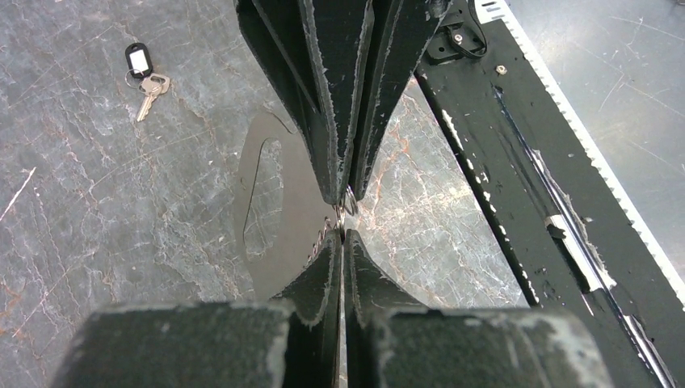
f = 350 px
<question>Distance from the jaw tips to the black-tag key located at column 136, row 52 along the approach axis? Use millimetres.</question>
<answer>257 mm</answer>
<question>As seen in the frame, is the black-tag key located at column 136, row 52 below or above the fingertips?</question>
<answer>above</answer>
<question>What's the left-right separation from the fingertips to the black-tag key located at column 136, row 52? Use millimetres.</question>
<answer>left 211 mm</answer>
